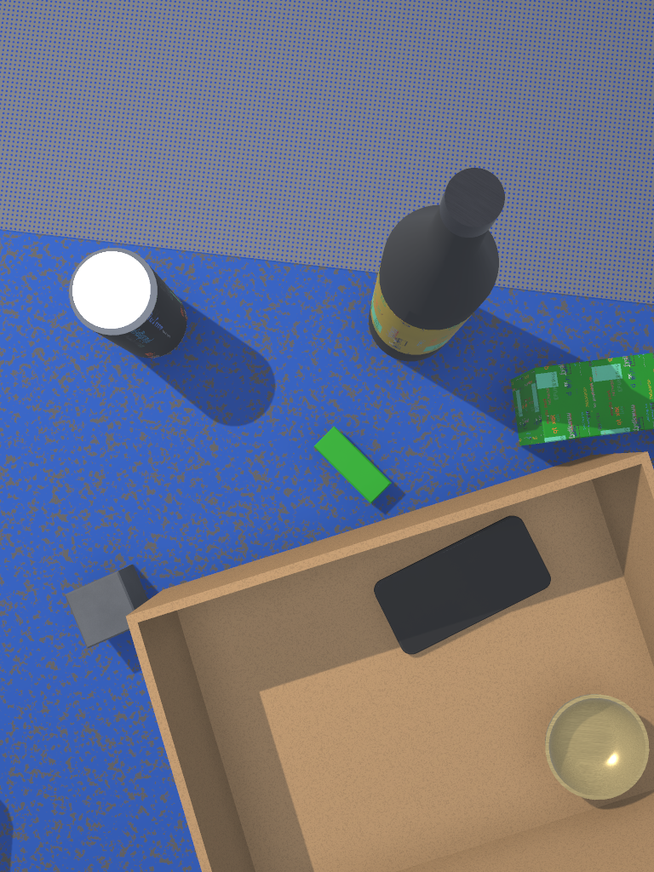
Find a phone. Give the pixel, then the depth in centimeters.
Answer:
(461,584), 64.7 centimeters

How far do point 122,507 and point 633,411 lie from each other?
1.446 feet

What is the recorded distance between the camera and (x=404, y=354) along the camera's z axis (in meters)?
0.63

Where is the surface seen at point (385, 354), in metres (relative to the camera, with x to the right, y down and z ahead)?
(0.053, -0.073, 0.667)

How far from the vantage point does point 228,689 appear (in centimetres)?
65.2

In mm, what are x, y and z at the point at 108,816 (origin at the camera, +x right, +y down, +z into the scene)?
(-192, 334, 651)

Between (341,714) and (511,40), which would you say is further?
(511,40)

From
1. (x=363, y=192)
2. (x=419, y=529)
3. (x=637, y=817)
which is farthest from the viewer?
(x=363, y=192)

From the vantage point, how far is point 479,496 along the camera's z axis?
59.8cm

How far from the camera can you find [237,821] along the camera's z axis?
25.07 inches

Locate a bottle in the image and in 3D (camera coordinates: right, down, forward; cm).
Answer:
[437,268], at (6.5, -9.9, 43.8)

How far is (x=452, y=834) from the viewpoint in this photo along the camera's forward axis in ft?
2.12

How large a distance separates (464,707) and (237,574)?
0.24 metres

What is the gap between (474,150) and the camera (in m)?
1.63

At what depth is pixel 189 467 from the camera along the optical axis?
0.66m

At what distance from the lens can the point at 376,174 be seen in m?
1.63

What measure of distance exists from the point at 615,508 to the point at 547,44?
1.40 m

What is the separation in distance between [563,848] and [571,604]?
195 mm

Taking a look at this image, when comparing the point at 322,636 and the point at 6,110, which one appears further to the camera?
the point at 6,110
